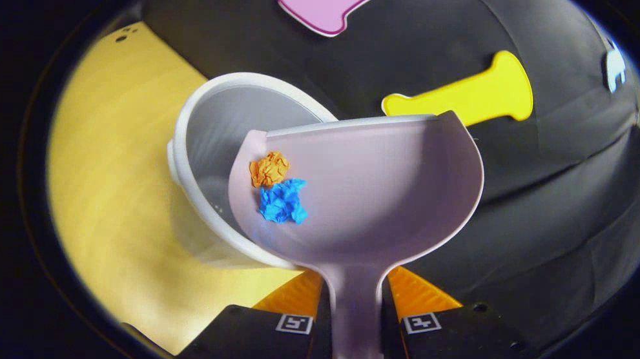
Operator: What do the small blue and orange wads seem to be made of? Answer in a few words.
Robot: Crumpled paper
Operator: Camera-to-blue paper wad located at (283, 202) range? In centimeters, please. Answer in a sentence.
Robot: The blue paper wad located at (283, 202) has a depth from the camera of 17.0 cm.
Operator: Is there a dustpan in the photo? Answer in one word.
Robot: Yes
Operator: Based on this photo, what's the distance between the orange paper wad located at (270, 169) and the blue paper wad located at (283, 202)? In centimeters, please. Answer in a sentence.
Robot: The distance from the orange paper wad located at (270, 169) to the blue paper wad located at (283, 202) is 3.5 cm.
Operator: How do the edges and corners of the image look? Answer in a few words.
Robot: Dark, with a rounded vignette
